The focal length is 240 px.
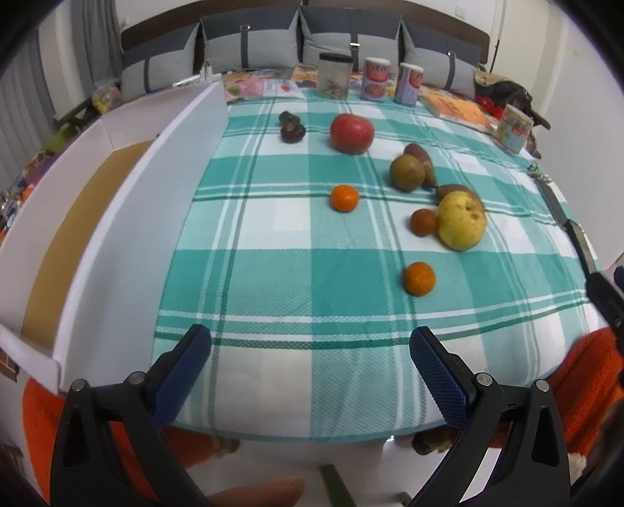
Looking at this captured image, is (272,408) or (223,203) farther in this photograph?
(223,203)

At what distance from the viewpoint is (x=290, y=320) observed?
7.78 inches

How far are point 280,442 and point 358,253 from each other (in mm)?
188

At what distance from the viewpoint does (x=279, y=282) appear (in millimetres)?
219

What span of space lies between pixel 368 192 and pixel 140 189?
254mm

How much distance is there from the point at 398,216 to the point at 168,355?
0.874 ft

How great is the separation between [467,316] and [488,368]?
0.195ft

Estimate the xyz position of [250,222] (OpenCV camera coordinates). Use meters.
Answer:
(-0.064, -0.039, 0.259)

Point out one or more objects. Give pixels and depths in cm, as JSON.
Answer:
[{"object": "long white cardboard box", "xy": [117, 218], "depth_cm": 13.5}]

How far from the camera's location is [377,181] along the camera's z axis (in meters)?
0.305

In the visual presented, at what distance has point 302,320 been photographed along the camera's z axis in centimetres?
19.8

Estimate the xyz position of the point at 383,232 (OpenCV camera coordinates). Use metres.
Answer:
(0.082, -0.028, 0.255)

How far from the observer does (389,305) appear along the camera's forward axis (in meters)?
0.206

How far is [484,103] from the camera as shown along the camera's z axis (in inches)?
36.33

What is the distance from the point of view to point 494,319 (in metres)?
0.194

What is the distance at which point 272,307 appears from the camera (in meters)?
0.205

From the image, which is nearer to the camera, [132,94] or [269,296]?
[269,296]

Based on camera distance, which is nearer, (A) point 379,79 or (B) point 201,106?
(B) point 201,106
